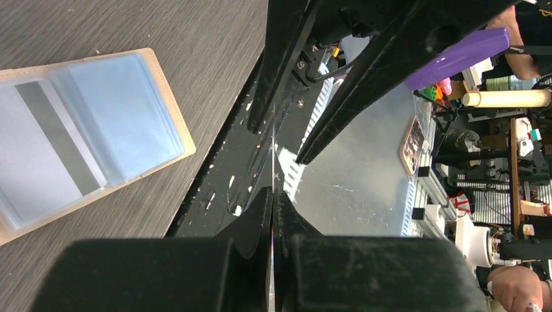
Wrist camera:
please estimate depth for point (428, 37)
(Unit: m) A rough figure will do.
I'd estimate 0.09 m.
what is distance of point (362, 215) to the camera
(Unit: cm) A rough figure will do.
That's 49 cm.
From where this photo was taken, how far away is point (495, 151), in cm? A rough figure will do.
272 cm.
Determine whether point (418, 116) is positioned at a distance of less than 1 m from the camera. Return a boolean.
True
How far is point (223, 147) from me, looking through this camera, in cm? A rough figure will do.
Approximately 31 cm.
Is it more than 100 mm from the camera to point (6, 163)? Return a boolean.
True
